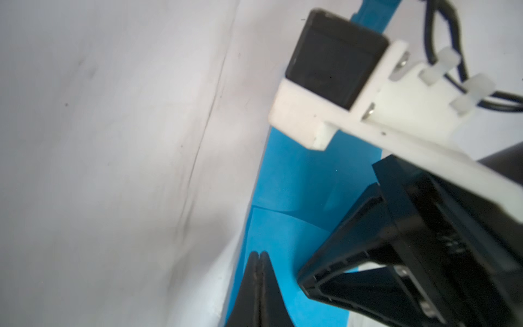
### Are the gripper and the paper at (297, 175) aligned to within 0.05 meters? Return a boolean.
true

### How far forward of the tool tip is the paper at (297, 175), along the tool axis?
5.3 centimeters

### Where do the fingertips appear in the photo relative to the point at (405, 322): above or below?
above

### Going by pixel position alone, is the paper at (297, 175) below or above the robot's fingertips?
above

